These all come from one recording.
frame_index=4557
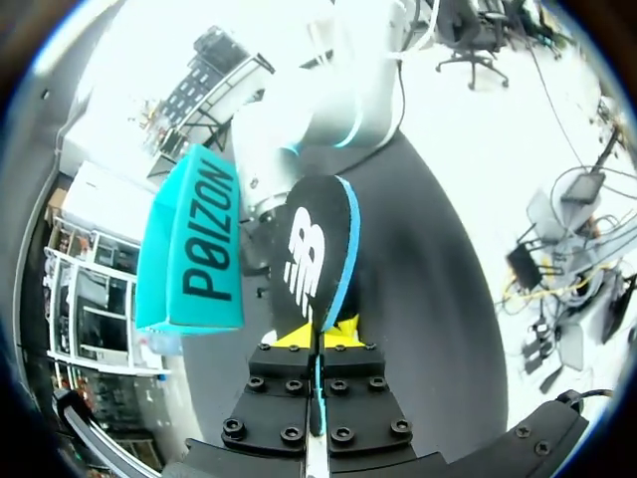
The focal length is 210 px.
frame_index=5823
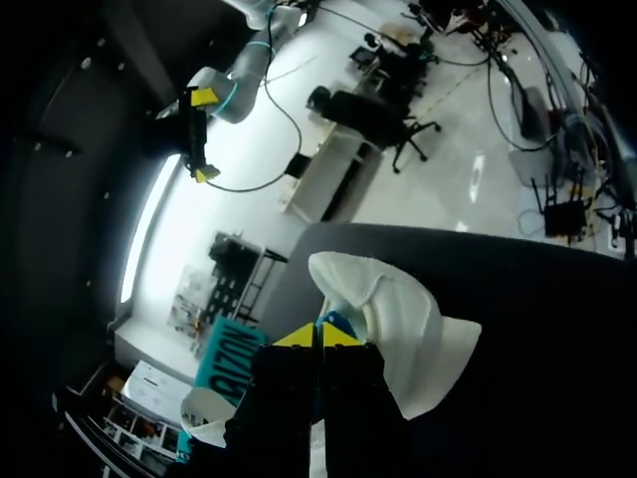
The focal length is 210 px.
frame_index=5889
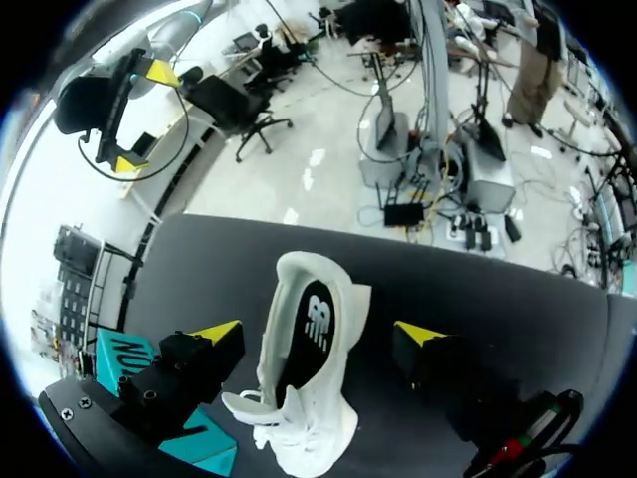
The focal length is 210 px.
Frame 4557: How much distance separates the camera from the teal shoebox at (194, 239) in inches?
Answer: 13.1
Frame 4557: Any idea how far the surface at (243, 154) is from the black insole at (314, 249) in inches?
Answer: 8.8
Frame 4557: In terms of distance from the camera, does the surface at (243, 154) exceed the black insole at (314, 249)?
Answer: Yes.
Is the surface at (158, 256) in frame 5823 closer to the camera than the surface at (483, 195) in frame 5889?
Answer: No.
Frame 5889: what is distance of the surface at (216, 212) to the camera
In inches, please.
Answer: 70.0
